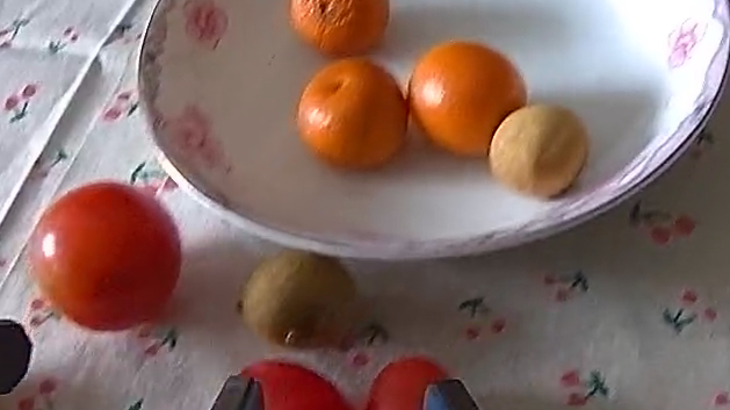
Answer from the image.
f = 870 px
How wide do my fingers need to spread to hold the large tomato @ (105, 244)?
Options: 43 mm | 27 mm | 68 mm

43 mm

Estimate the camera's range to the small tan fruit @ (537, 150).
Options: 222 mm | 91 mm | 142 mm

222 mm

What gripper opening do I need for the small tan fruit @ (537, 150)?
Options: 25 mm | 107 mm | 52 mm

25 mm

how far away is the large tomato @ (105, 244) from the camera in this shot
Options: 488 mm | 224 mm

224 mm

